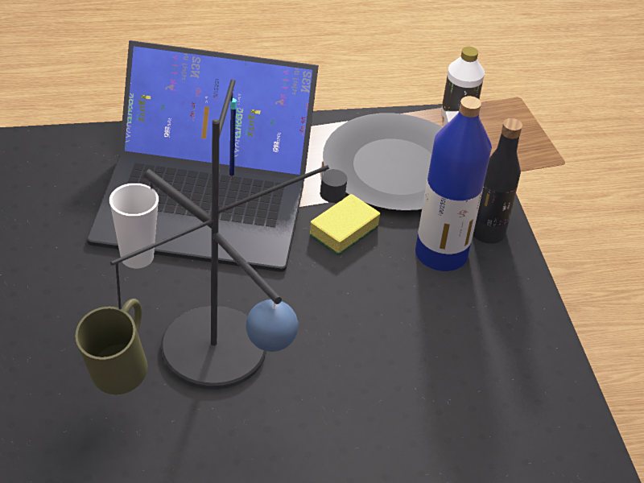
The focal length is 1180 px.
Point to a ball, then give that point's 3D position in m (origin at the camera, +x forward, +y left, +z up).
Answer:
[271,326], at (1.478, 0.063, -0.106)

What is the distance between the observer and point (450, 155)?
69.73 inches

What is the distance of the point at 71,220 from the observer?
1954 mm

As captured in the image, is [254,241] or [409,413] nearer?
[409,413]

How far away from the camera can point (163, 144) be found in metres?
2.050

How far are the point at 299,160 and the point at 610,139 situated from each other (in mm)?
1469

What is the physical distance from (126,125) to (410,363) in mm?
663

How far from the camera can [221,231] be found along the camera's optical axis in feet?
6.372

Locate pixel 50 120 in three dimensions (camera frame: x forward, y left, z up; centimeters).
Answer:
(313.6, 72.0, 32.1)

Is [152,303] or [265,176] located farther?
[265,176]

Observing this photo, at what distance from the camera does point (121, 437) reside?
1650 millimetres

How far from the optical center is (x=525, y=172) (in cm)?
311.7

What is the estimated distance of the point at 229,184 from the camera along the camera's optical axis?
6.648 ft

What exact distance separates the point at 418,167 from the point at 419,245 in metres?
0.225

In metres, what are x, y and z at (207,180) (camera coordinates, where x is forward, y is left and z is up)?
(2.030, 0.197, 0.104)

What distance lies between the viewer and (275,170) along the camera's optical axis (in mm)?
2046

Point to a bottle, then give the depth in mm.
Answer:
[453,189], 1808 mm

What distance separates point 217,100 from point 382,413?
640mm

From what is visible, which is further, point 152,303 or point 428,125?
point 428,125
